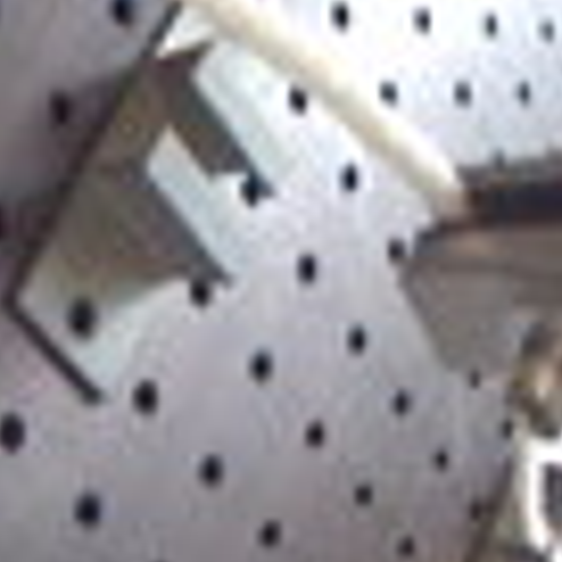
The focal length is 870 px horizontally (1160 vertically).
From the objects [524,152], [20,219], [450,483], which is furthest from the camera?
[524,152]

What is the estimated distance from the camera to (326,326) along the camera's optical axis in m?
0.237

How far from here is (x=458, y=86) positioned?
0.905 feet

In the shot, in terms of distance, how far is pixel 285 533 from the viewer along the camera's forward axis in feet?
0.754

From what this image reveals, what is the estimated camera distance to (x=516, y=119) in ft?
0.954

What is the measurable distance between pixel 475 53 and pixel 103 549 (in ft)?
0.548

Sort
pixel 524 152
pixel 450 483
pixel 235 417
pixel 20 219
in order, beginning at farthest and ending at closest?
pixel 524 152 > pixel 450 483 > pixel 235 417 > pixel 20 219

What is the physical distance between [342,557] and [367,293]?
0.057m

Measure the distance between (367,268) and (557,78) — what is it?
11.3 cm

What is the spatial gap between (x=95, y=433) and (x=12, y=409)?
2.1 centimetres

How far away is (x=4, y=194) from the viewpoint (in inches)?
7.00

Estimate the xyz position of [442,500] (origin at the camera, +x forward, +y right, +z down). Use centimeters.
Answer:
(27.0, 5.1, 5.2)

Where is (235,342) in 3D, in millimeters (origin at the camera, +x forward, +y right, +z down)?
(218, -11, 12)

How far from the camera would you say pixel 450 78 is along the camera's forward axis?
268 millimetres

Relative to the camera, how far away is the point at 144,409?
0.209 metres

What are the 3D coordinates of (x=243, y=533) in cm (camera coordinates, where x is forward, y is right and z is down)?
(22.1, -0.9, 4.9)

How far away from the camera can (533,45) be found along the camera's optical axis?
0.976 ft

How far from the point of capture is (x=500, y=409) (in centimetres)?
28.8

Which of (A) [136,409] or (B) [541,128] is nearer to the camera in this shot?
(A) [136,409]

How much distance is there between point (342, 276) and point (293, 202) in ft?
0.077

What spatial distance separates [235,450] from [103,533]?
0.129 ft

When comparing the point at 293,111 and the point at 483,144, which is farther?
the point at 483,144

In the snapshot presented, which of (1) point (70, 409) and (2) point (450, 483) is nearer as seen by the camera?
(1) point (70, 409)
